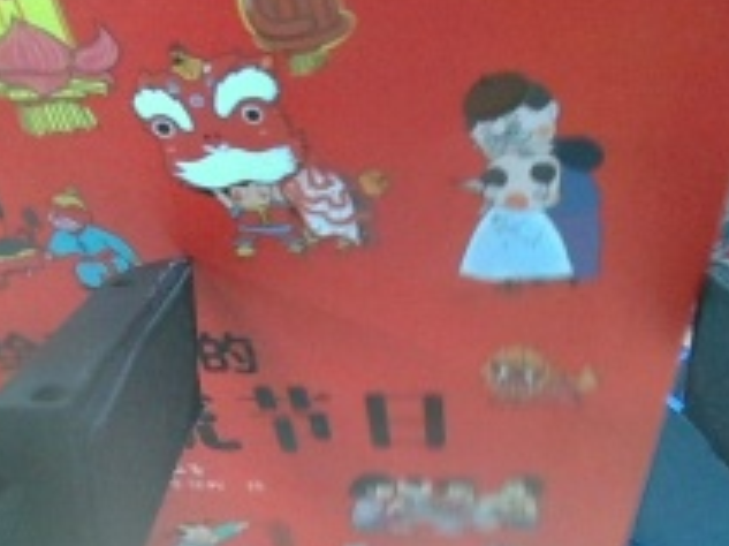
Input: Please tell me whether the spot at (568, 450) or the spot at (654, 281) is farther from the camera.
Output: spot at (568, 450)
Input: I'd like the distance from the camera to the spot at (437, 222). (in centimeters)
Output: 10
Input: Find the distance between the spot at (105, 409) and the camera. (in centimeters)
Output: 7
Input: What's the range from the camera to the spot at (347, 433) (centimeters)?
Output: 14
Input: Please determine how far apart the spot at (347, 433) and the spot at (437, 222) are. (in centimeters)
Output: 6
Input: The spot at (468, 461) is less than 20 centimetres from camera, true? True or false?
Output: true
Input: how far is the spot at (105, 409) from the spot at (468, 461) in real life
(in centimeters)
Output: 9
